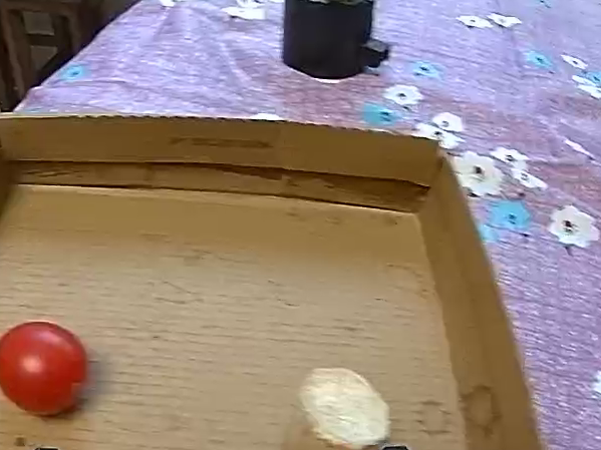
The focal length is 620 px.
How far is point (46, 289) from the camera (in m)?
0.239
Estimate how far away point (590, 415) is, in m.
0.211
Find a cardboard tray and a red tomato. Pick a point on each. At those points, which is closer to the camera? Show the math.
Cardboard tray: pixel (213, 261), depth ~ 25.2 cm
Red tomato: pixel (40, 364), depth ~ 18.8 cm
Compare the depths: 18.8 < 25.2
Closer: red tomato
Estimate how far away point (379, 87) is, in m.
0.352
